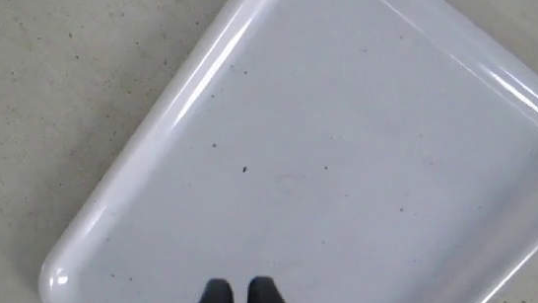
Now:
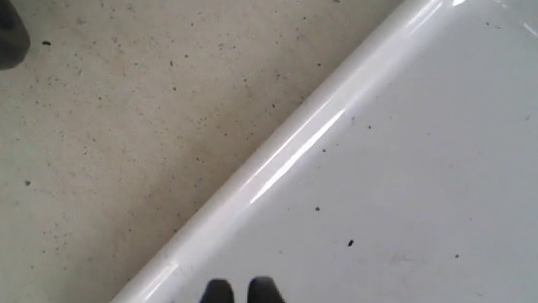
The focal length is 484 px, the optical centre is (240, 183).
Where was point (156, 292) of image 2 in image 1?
[92, 233]
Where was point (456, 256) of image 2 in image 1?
[325, 167]
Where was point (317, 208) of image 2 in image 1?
[214, 145]
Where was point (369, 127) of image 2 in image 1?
[245, 72]
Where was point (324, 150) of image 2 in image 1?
[213, 96]
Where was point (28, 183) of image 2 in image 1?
out of view
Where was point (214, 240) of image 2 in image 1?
[133, 182]
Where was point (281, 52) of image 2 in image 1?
[164, 15]
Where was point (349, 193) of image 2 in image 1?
[237, 129]
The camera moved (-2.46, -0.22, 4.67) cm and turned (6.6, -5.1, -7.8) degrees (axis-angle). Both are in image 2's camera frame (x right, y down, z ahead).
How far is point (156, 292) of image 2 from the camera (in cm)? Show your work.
Same point in image 1: (92, 233)
Lens distortion: small
Without the rotation = (92, 233) rotated by (-6.6, 5.1, 7.8) degrees = (127, 271)
Disparity in x = 127 - 156 = -29 px
Pixels from centre = 127 - 240 = -113 px
Depth = (focal length * move right - pixels from centre * move ahead) / disparity = (484 * (-2.46) - (-113) * 4.67) / (-29) = (-1190.64 - (-527.71)) / (-29) = -662.93 / (-29) = 22.9 cm
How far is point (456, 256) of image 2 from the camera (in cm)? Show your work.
Same point in image 1: (325, 167)
Lens distortion: small
Without the rotation = (325, 167) rotated by (-6.6, 5.1, 7.8) degrees = (368, 238)
Disparity in x = 368 - 456 = -88 px
Pixels from centre = 368 - 240 = 128 px
Depth = (focal length * move right - pixels from centre * move ahead) / disparity = (484 * (-2.46) - 128 * 4.67) / (-88) = (-1190.64 - 597.76) / (-88) = -1788.4 / (-88) = 20.3 cm
